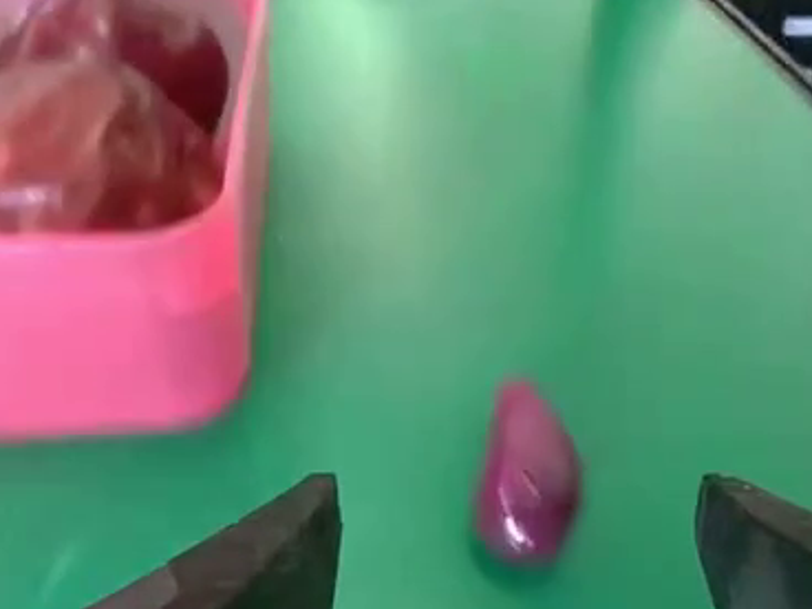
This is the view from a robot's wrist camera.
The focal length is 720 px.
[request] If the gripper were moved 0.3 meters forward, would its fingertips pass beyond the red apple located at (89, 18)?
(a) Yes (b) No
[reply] (a) Yes
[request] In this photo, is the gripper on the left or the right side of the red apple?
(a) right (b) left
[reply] (a) right
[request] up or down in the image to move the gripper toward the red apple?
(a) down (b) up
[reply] (b) up
